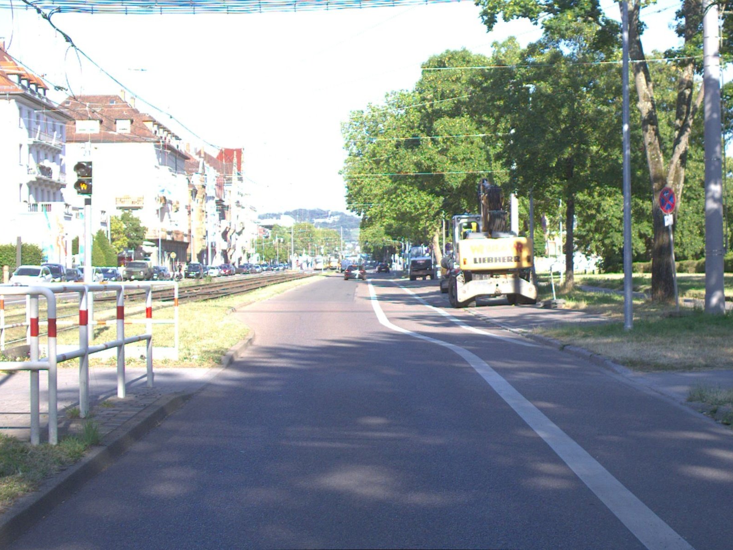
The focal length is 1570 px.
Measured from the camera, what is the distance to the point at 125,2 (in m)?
33.0

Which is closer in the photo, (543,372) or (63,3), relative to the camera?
(543,372)

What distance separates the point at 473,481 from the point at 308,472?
1.19 meters

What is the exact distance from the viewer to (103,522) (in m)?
9.09

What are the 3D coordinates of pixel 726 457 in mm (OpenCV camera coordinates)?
(2841, 1432, 12357)

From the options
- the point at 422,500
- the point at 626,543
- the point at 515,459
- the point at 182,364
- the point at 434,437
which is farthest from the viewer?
the point at 182,364

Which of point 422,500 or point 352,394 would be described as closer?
point 422,500

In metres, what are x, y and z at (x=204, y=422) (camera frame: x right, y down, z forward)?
(-1.49, 1.35, 14.47)

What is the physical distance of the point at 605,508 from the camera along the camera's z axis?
32.3 feet

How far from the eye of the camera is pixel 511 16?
143ft

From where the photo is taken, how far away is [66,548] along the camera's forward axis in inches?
322

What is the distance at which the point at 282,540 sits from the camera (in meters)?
8.60

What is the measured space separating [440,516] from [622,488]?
5.75 feet

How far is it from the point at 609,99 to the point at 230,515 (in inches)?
1931

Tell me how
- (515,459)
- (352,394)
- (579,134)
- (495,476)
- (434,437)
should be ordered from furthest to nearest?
(579,134) → (352,394) → (434,437) → (515,459) → (495,476)

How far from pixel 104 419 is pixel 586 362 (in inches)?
458

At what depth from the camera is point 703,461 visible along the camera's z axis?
1216 centimetres

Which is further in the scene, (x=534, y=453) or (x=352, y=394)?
(x=352, y=394)

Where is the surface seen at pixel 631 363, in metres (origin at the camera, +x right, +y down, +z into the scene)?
(3.70, 1.22, 21.86)

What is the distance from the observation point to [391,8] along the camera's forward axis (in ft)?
112

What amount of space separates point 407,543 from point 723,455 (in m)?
4.74

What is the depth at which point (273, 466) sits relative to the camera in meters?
11.5

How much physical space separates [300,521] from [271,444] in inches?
150
